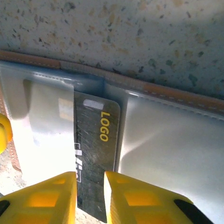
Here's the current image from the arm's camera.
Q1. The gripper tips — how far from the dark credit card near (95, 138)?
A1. 2.2cm away.

